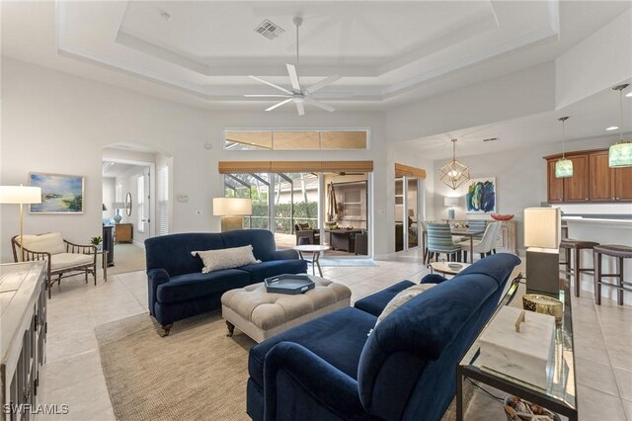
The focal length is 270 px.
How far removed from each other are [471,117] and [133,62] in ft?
20.1

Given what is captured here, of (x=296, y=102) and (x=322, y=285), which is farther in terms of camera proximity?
(x=296, y=102)

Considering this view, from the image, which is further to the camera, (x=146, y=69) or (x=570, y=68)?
(x=146, y=69)

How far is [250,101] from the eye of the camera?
18.7 feet

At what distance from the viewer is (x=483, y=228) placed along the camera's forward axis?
6.10 meters

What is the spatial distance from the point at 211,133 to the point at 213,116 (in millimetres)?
417

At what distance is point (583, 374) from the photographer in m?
2.06

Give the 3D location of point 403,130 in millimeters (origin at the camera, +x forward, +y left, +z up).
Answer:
(6102, -1986, 1806)

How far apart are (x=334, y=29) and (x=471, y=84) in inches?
114

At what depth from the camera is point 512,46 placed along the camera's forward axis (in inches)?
157

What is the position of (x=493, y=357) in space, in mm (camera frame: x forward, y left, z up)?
(1076, -710, -588)

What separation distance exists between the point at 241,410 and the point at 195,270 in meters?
2.01

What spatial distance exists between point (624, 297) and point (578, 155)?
3.87 metres

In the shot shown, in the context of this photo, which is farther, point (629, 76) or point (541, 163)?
point (541, 163)

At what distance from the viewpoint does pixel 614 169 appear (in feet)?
17.9

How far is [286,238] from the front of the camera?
272 inches

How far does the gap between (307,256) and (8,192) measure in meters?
5.30

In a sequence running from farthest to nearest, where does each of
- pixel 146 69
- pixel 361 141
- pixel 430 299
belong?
1. pixel 361 141
2. pixel 146 69
3. pixel 430 299

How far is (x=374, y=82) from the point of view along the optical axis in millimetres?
5367

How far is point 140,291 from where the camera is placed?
403 centimetres

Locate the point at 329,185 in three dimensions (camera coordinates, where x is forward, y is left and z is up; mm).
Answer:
(7559, -375, 709)

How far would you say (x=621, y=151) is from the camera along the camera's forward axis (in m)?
3.38

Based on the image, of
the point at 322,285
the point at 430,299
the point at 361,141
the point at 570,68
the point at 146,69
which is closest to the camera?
the point at 430,299
